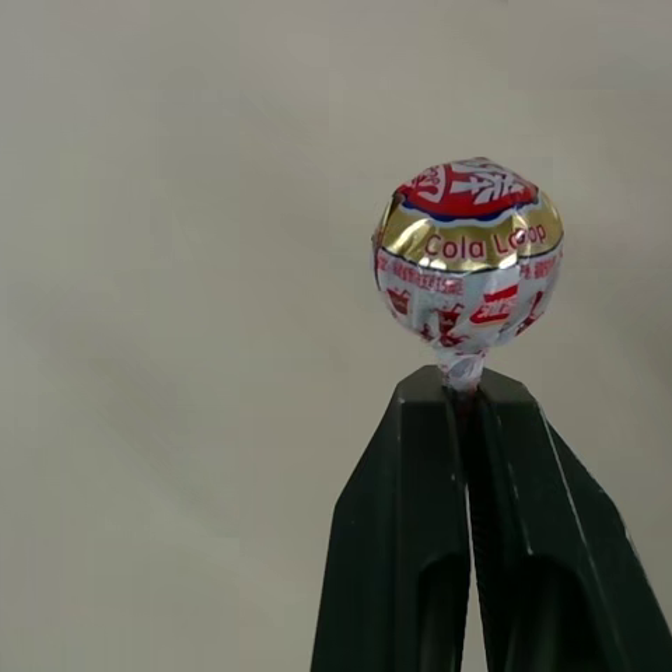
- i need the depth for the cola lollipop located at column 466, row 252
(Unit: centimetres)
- Approximately 7.5 centimeters
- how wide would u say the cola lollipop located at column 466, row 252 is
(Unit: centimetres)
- Approximately 2.9 centimeters
